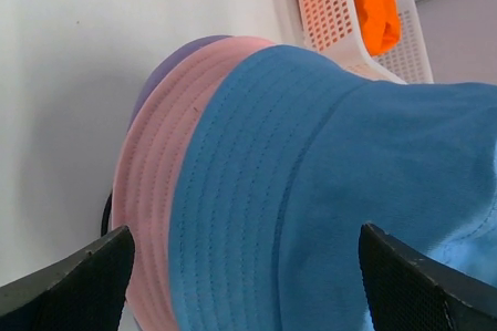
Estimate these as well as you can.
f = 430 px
Reading the picture like a line of English text, which of the blue hat at (478, 173) or the pink fabric hat at (161, 132) would you reach last? Answer: the blue hat
Is the blue hat at (478, 173) the wrong answer to 'which is more to the right in this image, the blue hat at (478, 173) or the pink fabric hat at (161, 132)?' Answer: no
